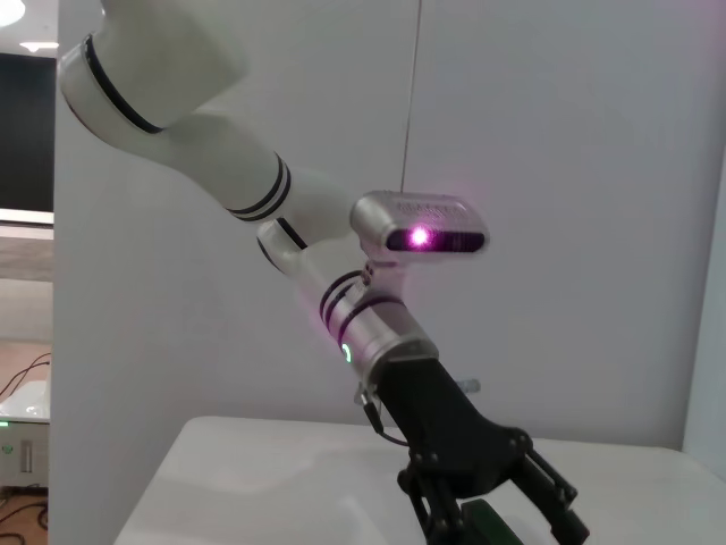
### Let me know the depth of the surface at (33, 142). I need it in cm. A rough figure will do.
About 337 cm from the camera.

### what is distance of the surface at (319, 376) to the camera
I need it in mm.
It's roughly 844 mm from the lens.

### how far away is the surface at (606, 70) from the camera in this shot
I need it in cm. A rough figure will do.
About 81 cm.

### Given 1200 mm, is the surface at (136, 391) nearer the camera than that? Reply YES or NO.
YES

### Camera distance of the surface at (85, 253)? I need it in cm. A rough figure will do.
It's about 80 cm away.

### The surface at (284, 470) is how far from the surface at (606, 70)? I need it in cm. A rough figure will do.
Around 58 cm.

